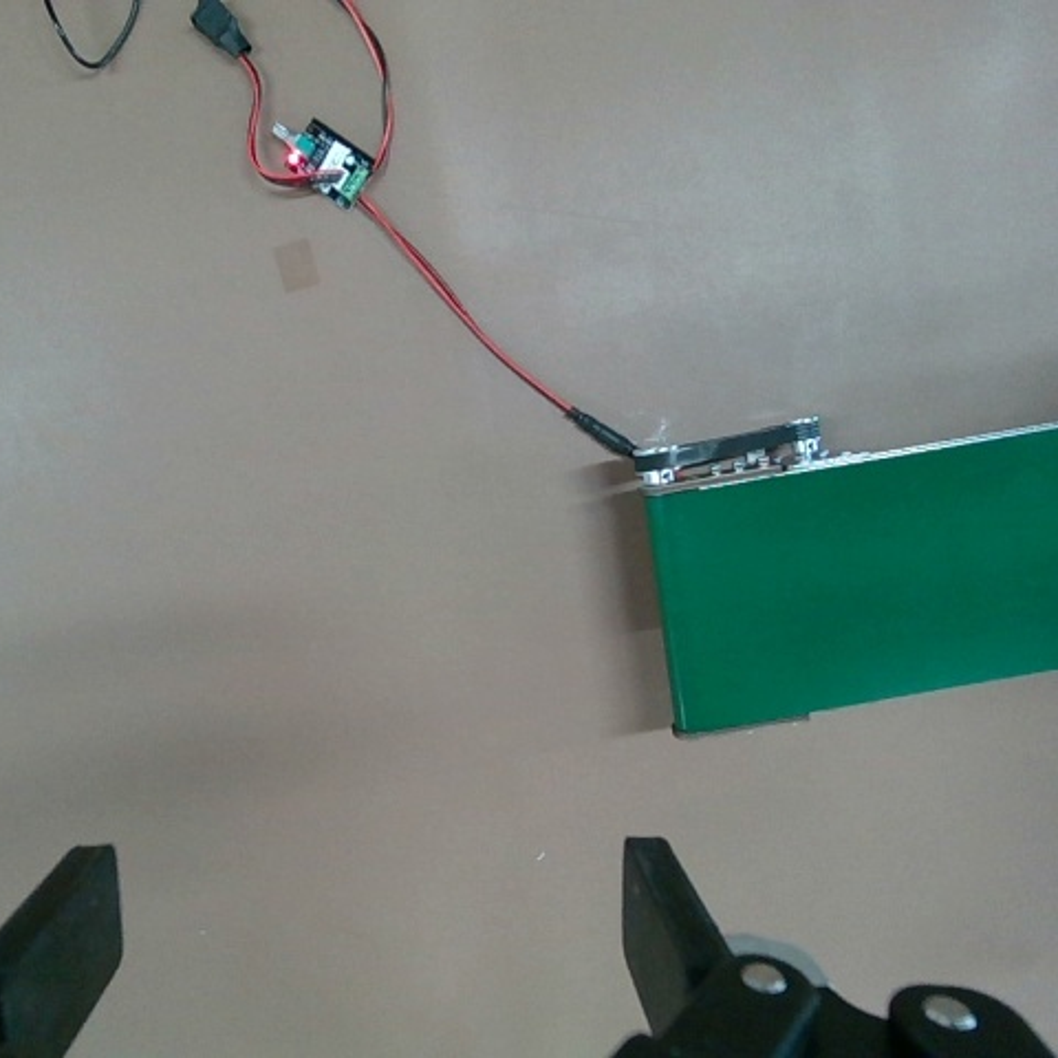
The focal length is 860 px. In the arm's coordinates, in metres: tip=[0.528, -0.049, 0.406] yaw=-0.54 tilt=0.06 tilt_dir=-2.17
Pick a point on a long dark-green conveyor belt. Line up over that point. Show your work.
Long dark-green conveyor belt: pixel (887, 583)
Spot straight below the gripper: (417, 538)
Gap right in the image ≈ 0.282 m
Gap up in the image ≈ -0.022 m
Image right, in the arm's axes = (cos(yaw), sin(yaw)) = (cos(-0.54), sin(-0.54)) = (0.858, -0.514)
Image up, in the arm's axes = (-sin(yaw), cos(yaw)) = (0.514, 0.858)
Move = gap right × image right + gap up × image up = 0.282 × (0.858, -0.514) + (-0.022) × (0.514, 0.858) = (0.231, -0.164) m
Target = tip + move = (0.528, -0.049) + (0.231, -0.164) = (0.759, -0.213) m
Distance to move = √(0.231² + (-0.164)²) = 0.283 m
Lined up before moving (within 0.02 m)? 0.283 ≥ 0.02, so no
